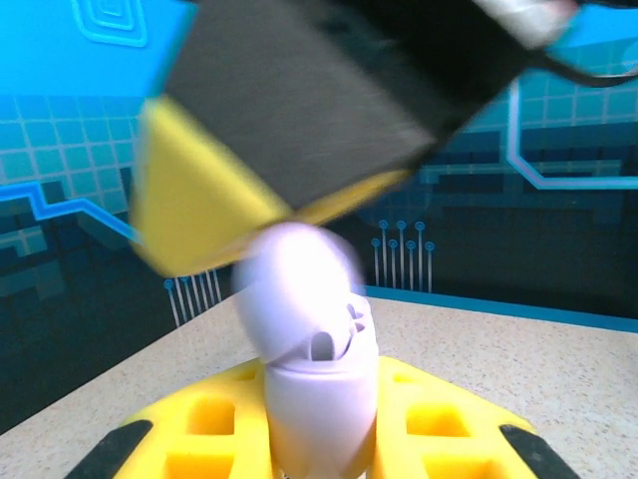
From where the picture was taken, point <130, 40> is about 60.1 centimeters away.
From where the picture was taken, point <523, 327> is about 59.5 centimeters away.
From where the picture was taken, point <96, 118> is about 56.2 centimeters away.
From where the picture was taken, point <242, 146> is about 7.2 centimeters away.
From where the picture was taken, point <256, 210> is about 7.2 centimeters away.
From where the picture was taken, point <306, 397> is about 6.0 centimeters away.
